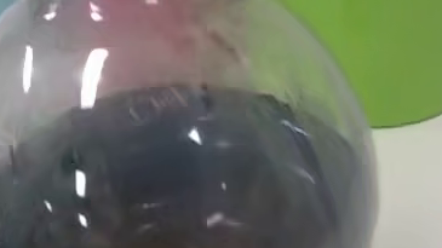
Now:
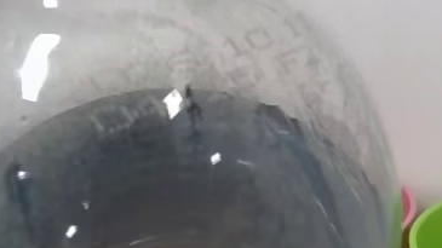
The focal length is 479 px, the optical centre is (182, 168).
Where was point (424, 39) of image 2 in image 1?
out of view
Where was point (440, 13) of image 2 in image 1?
out of view
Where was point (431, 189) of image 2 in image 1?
out of view
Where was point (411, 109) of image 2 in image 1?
out of view
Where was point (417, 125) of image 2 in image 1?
out of view
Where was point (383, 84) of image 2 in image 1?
out of view
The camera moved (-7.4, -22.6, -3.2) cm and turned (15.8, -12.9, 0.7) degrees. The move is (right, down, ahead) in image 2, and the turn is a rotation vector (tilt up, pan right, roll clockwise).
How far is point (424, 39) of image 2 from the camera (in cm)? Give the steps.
Match in image 1: out of view, so can't triangulate
Depth by eye ≈ 37.4 cm
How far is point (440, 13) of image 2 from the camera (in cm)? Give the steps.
Match in image 1: out of view, so can't triangulate
Depth by eye ≈ 36.0 cm
